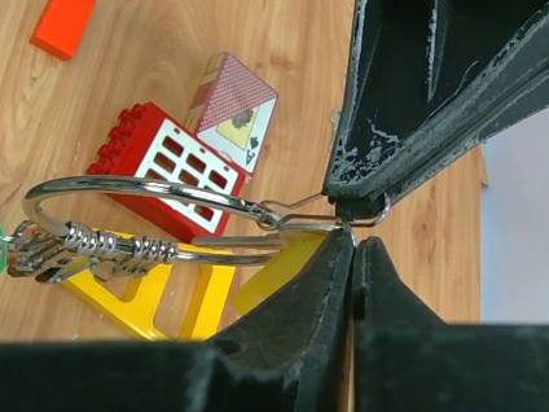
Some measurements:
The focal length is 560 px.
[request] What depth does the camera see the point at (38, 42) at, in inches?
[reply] Around 15.3in.
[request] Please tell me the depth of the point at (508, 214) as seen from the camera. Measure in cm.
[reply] Around 78.7cm.
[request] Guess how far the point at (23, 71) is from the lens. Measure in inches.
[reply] Around 15.2in.
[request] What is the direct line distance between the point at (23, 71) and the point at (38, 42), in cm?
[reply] Around 2.2cm.
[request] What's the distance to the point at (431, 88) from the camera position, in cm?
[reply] Around 14.4cm.
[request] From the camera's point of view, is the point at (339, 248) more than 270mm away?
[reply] No.
